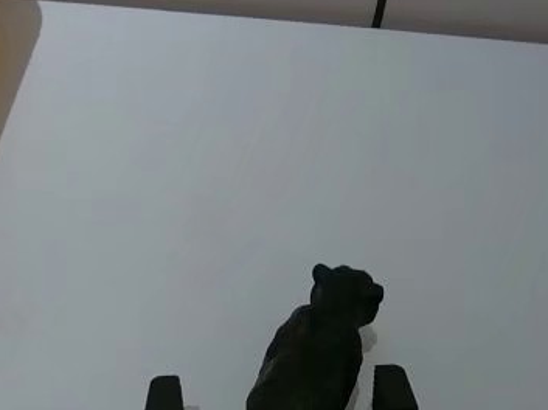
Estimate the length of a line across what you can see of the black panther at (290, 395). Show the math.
True size ~ 2.5 cm
Endpoints: (253, 386), (347, 409)
Size in pixels = sqrt((347 - 253)**2 + (409 - 386)**2) = 97 px
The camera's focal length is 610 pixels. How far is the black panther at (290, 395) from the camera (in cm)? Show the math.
Distance from the camera = focal length * true size / size in pixels = 610 * 2.5 / 97 = 15.7 cm
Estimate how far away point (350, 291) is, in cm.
17.7
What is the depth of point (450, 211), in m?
0.250
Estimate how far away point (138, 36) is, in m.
0.291
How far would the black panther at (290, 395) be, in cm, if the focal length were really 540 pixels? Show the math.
Distance from the camera = focal length * true size / size in pixels = 540 * 2.5 / 97 = 13.9 cm
